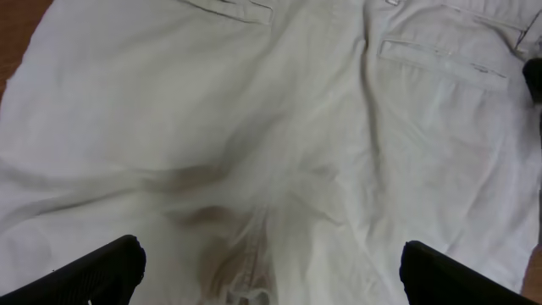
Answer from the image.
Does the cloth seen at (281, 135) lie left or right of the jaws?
Right
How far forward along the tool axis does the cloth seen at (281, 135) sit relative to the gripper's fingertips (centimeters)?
19.4 centimeters
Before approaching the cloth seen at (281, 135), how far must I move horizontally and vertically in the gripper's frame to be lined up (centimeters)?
Right: 1.0 centimeters, down: 3.7 centimeters
